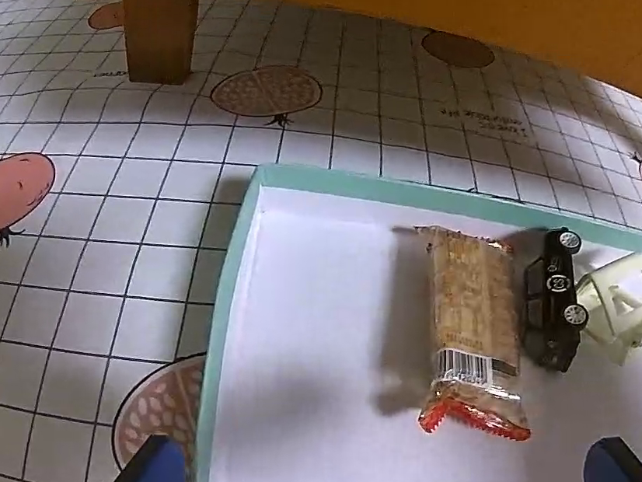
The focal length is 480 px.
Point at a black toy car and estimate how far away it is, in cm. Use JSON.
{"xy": [556, 307], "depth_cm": 20.2}
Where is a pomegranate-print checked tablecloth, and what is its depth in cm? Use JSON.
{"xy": [19, 276], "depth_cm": 17.7}
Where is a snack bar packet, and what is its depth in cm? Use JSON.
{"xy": [474, 315], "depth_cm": 19.3}
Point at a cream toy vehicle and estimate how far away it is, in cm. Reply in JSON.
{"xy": [622, 307], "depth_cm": 21.8}
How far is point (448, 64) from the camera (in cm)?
34.6
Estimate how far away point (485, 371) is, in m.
0.178
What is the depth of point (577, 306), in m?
0.198
